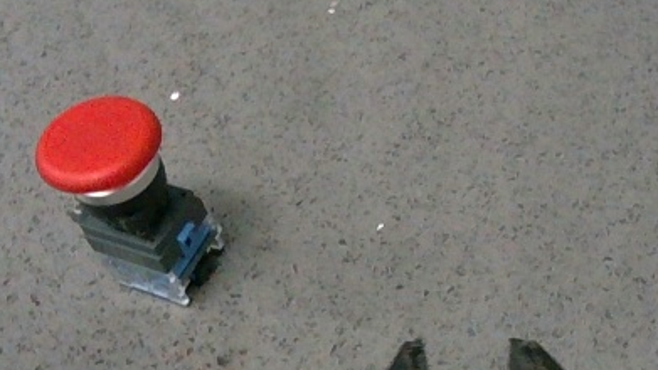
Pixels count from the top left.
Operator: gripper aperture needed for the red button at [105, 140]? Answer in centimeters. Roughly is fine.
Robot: 4
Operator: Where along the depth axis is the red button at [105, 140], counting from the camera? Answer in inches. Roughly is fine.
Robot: 8
